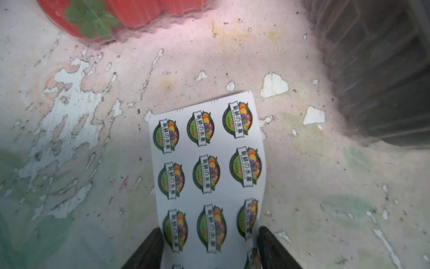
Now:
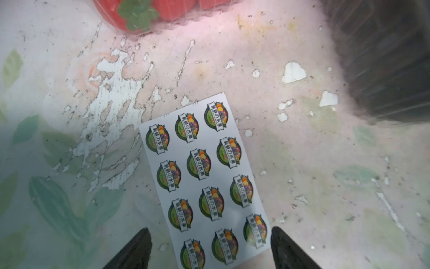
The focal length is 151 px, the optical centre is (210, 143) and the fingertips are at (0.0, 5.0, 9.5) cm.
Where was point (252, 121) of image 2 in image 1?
[224, 140]
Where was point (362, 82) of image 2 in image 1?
[353, 96]
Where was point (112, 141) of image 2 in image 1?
[63, 161]
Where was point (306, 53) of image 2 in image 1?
[288, 64]
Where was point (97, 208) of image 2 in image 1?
[40, 240]
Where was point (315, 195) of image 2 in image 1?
[299, 231]
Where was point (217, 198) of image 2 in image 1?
[181, 226]
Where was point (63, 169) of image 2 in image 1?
[5, 192]
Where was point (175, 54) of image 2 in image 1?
[141, 64]
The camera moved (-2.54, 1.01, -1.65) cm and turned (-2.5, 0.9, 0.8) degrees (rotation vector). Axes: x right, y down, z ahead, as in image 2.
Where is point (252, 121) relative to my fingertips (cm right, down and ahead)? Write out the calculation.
In image 1: (224, 140)
Lens distortion: small
Without the rotation = (224, 140) rotated by (2.5, -0.9, -0.8) degrees = (222, 133)
Shift in x = 222 - 252 = -30 px
Pixels from centre = 222 - 210 = 12 px
Depth = (focal length * move right - pixels from centre * move ahead) / shift = (151 * (-2.54) - 12 * (-1.65)) / (-30) = (-383.54 - (-19.8)) / (-30) = -363.74 / (-30) = 12.1 cm
Right of the camera = (x - centre x) * depth / focal length = (252 - 210) * 12.1 / 151 = 3.4 cm
Down from the camera = (y - centre y) * depth / focal length = (121 - 143) * 12.1 / 151 = -1.8 cm
Offset = (right, down, depth) - fingertips = (3.4, -1.8, 12.1) - (0.0, 5.0, 9.5) = (3.4, -6.8, 2.6) cm
Is that point where the fingertips would close? no
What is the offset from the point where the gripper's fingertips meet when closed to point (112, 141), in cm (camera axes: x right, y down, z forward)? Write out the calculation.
In image 1: (63, 161)
Lens distortion: small
Without the rotation = (63, 161) rotated by (2.5, -0.9, -0.8) degrees = (59, 157)
Shift in x = 59 - 112 = -53 px
Pixels from centre = 59 - 210 = -151 px
Depth = (focal length * move right - pixels from centre * move ahead) / shift = (151 * (-2.54) - (-151) * (-1.65)) / (-53) = (-383.54 - 249.15) / (-53) = -632.69 / (-53) = 11.9 cm
Right of the camera = (x - centre x) * depth / focal length = (112 - 210) * 11.9 / 151 = -7.7 cm
Down from the camera = (y - centre y) * depth / focal length = (141 - 143) * 11.9 / 151 = -0.2 cm
Offset = (right, down, depth) - fingertips = (-7.7, -0.2, 11.9) - (0.0, 5.0, 9.5) = (-7.7, -5.2, 2.4) cm
Is that point where the fingertips would close? no
